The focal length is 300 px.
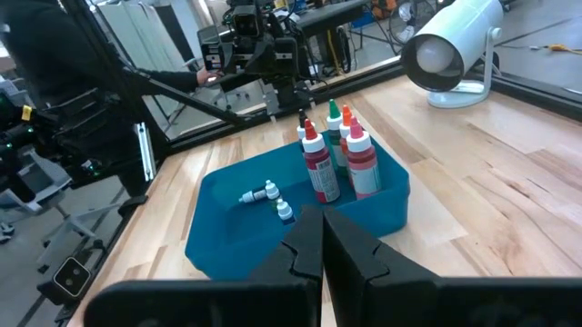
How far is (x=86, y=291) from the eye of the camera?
419 millimetres

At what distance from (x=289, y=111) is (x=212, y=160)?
232 mm

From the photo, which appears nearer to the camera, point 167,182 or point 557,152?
point 557,152

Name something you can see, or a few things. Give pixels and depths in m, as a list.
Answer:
- large white cylinder (451, 50): 0.473 m

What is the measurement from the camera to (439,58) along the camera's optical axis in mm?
489

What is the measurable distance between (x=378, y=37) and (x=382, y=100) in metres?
3.69

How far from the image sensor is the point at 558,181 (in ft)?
1.06

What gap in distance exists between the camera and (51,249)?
221.5 centimetres

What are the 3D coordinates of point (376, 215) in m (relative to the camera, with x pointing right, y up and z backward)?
(0.091, -0.054, -0.314)

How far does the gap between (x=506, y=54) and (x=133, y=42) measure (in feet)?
14.22

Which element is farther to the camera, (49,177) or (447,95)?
(49,177)

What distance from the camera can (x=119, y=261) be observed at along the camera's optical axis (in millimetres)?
461

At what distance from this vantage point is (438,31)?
45.6 cm

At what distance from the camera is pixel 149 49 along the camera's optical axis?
406.1 cm

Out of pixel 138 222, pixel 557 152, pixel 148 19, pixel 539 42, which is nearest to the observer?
pixel 557 152

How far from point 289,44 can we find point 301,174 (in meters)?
0.26

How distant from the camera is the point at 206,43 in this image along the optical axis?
56.7 centimetres

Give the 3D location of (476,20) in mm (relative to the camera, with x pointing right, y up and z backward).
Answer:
(297, 232, -468)
